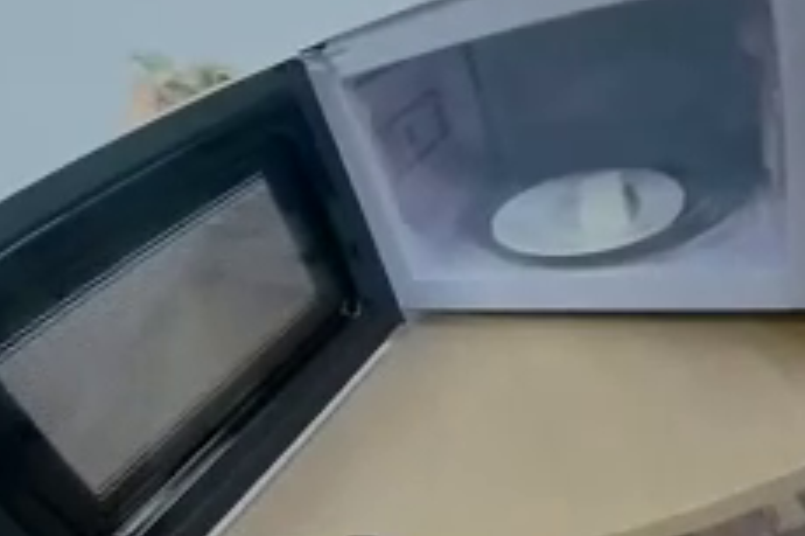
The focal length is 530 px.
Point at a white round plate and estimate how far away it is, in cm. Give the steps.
Pixel: (593, 215)
Edges: (491, 232), (684, 197)
Size in pixels = sqrt((684 - 491)^2 + (232 - 197)^2) = 196 px
Actual size: about 15.3 cm
Distance = focal length * actual size / size in pixels = 530 * 15.3 / 196 = 41.4 cm
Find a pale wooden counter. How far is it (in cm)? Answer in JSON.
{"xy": [624, 432], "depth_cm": 28.1}
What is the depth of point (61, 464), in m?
0.26
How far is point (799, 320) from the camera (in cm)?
28.5
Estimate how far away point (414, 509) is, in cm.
29.3
